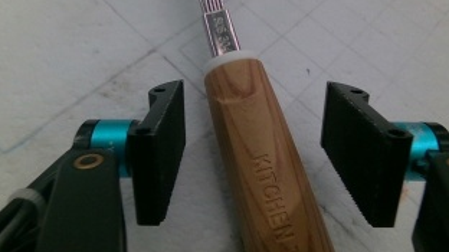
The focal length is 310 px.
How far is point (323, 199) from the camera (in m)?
0.108
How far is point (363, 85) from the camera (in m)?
0.133
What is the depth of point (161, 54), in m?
0.128
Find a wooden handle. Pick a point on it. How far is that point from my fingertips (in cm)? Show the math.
Where the fingertips would meet: at (251, 111), depth ≈ 11.4 cm
Wooden handle: at (284, 235), depth ≈ 8.5 cm
Forward = object depth − fingertip depth = 8.5 − 11.4 = -2.9 cm
Right of the fingertips ≈ 0.7 cm
Down from the fingertips ≈ 3.2 cm
Total distance = √(forward² + right² + down²) = √((-2.9)² + 0.7² + 3.2²) = 4.4 cm
